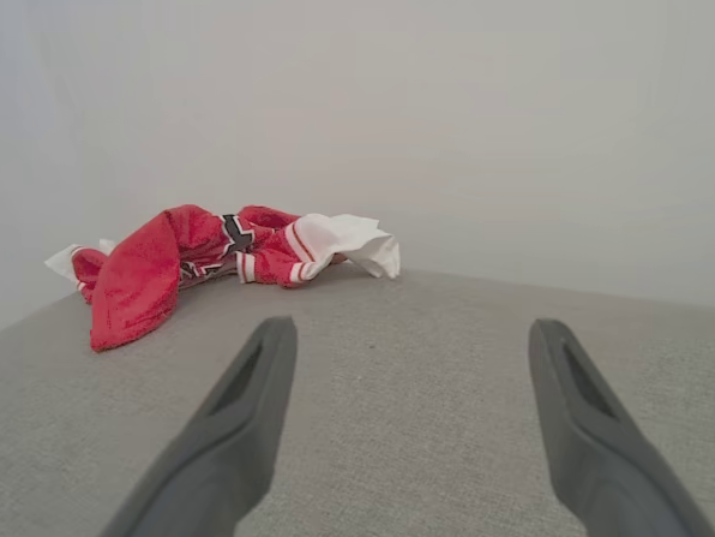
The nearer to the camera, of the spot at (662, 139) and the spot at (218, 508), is the spot at (218, 508).
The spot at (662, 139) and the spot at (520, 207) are 6.4 in apart.
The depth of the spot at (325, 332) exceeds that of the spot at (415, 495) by 6.1 in.
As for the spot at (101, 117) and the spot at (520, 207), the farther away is the spot at (101, 117).
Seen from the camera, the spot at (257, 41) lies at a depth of 29.1 in.
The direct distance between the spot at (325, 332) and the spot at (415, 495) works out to 6.9 in.
